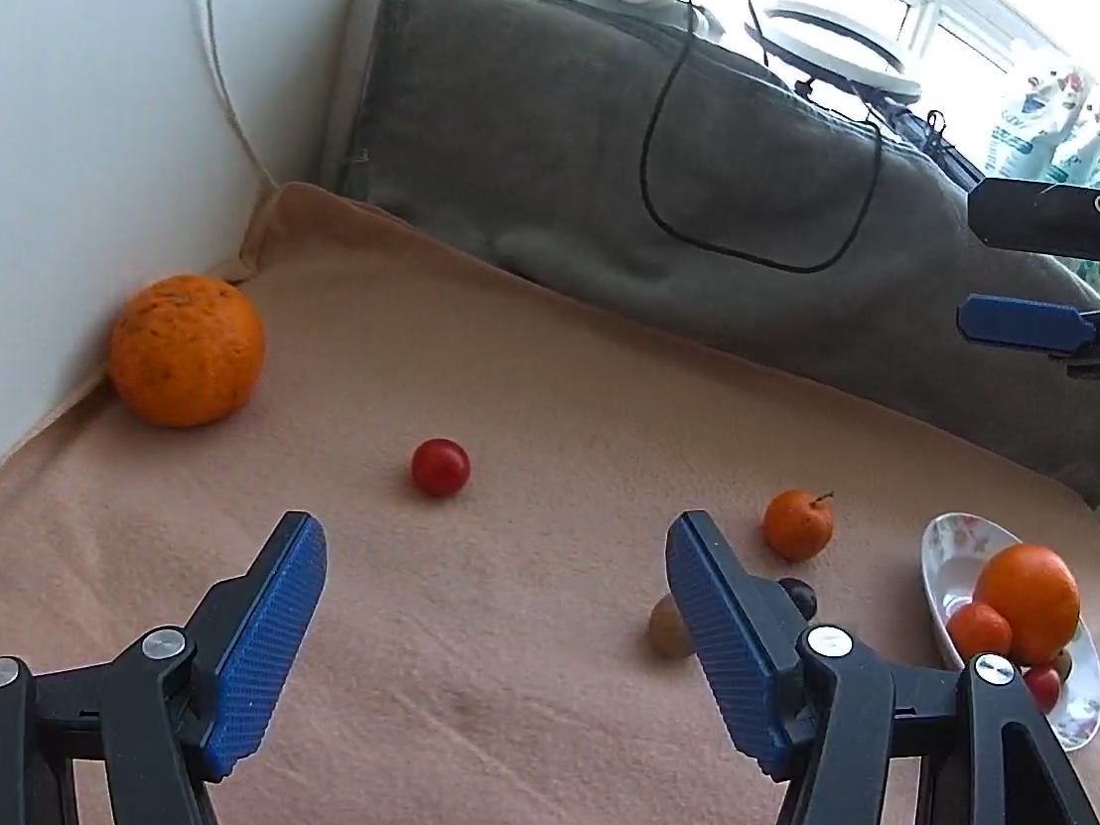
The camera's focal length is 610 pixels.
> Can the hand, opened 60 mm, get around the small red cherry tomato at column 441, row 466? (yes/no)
yes
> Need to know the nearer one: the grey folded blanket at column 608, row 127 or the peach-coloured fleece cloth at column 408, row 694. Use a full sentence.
Looking at the grey folded blanket at column 608, row 127 and the peach-coloured fleece cloth at column 408, row 694, what sits nearer the lens is the peach-coloured fleece cloth.
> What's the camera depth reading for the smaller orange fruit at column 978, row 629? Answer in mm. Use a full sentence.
Relative to the camera, the smaller orange fruit at column 978, row 629 sits at a depth of 211 mm.
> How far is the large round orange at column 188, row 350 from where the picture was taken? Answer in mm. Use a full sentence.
The large round orange at column 188, row 350 has a depth from the camera of 222 mm.
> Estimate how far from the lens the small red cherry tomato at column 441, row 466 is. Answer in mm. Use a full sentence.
By my estimate, the small red cherry tomato at column 441, row 466 is 250 mm from the camera.
